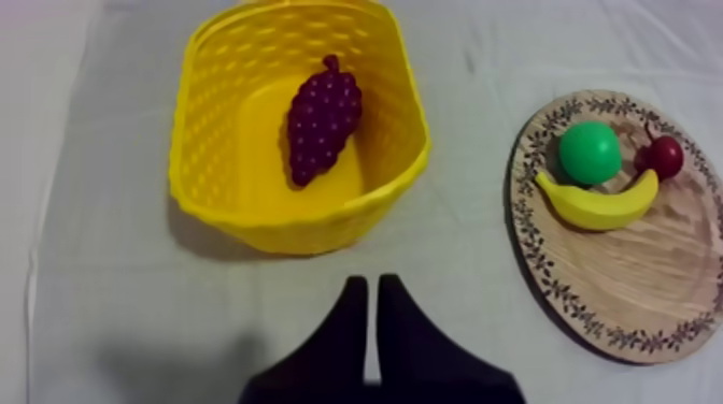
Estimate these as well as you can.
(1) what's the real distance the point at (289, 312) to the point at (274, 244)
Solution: Roughly 3 inches in a straight line.
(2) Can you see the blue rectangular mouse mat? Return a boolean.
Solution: false
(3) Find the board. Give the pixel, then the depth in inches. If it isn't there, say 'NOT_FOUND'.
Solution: (667, 289), 14 inches
